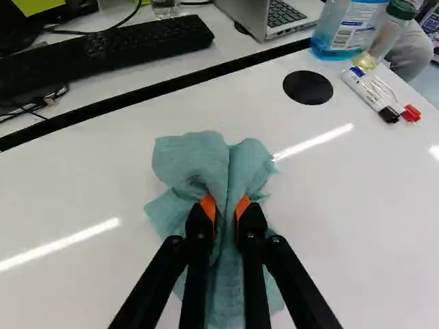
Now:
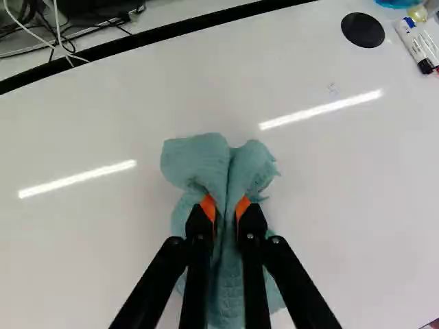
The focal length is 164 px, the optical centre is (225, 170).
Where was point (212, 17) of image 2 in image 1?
[143, 92]
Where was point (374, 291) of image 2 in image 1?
out of view
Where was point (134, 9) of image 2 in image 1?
[52, 94]
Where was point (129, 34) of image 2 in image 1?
[44, 118]
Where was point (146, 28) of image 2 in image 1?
[66, 110]
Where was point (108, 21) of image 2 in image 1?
[22, 108]
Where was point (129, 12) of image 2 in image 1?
[45, 97]
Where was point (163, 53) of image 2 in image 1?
[81, 135]
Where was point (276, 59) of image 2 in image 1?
[214, 130]
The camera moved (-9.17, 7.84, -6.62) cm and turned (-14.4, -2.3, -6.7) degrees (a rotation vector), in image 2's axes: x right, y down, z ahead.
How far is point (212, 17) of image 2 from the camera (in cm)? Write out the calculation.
Same point in image 1: (143, 92)
Lens distortion: small
With the camera's turn undone = (143, 92) rotated by (14.4, 2.3, 6.7) degrees = (151, 25)
Disparity in x = 151 - 212 = -61 px
Pixels from centre = 151 - 225 = -74 px
Depth = (focal length · move right - pixels from centre · move ahead) / disparity = (164 · (-9.17) - (-74) · (-6.62)) / (-61) = (-1503.88 - 489.88) / (-61) = -1993.76 / (-61) = 32.7 cm
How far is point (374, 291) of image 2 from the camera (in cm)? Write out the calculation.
Same point in image 1: out of view, so can't triangulate
Depth by eye ≈ 23.3 cm
